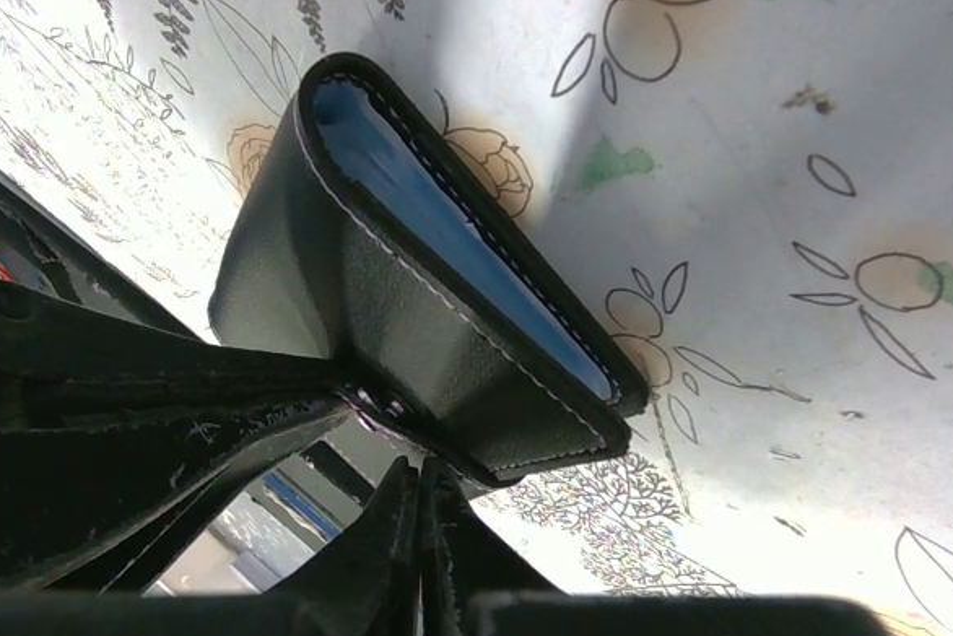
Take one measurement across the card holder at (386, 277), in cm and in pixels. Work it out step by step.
True span ~ 7.7 cm
Edge pixels: (255, 179), (646, 393)
Apparent span = sqrt((646 - 255)**2 + (393 - 179)**2) = 446 px
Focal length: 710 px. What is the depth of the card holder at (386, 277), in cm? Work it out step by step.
Depth = focal length * true span / apparent span = 710 * 7.7 / 446 = 12.3 cm
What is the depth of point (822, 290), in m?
0.08
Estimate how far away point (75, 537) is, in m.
0.08
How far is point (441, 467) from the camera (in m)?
0.14
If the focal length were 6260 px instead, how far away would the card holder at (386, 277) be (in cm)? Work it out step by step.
Depth = focal length * true span / apparent span = 6260 * 7.7 / 446 = 108.1 cm
